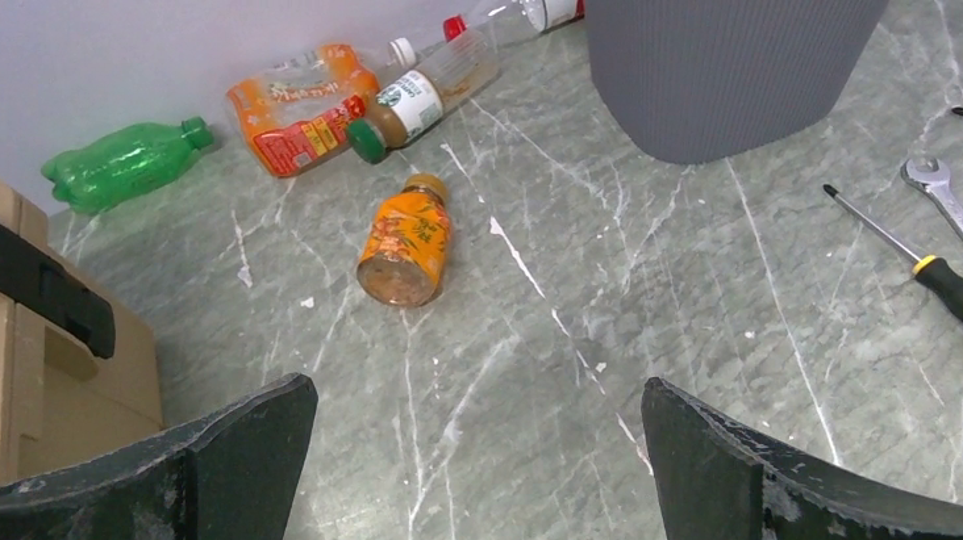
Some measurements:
To shrink the gap between the bottle located at 100,174 and the white cap located at 401,51, which way in the picture should the bottle located at 100,174 be slid, left or right?
Answer: Right.
Which way do you tap the bottle located at 100,174, left or right in this view, to open the gap between it and the white cap located at 401,51?
Answer: Left.
